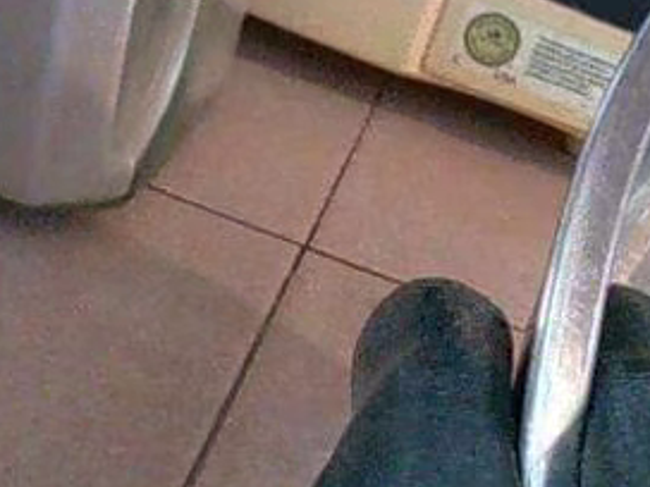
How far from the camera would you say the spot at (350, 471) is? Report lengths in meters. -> Depth: 0.068 m.
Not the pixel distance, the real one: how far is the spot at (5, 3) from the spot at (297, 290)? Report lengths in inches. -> Around 3.9 in.
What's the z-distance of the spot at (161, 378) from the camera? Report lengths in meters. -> Close to 0.217 m.
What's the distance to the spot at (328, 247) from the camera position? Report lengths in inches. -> Maybe 11.0 in.
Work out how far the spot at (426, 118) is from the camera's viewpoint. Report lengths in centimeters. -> It's 36.5 cm away.
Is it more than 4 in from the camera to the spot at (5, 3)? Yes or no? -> yes
